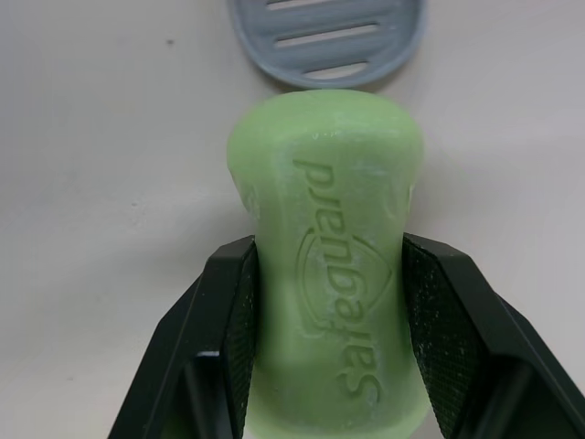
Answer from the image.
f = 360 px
### Roughly how far is the green soap bar near <324, 183> from pixel <154, 244> in the actual scene?
[A] 56 millimetres [B] 223 millimetres [C] 112 millimetres [D] 28 millimetres
[A]

### Is the separation between the green soap bar near <324, 183> and the camera under 100 millimetres?
[A] Yes [B] No
[A]

### Could you estimate how far pixel <326, 18> is from the camera?
[A] 213 millimetres [B] 109 millimetres
[B]

### Find the distance between pixel <457, 395> and the camera.
[A] 9 millimetres [B] 65 millimetres [C] 17 millimetres [D] 33 millimetres
[B]

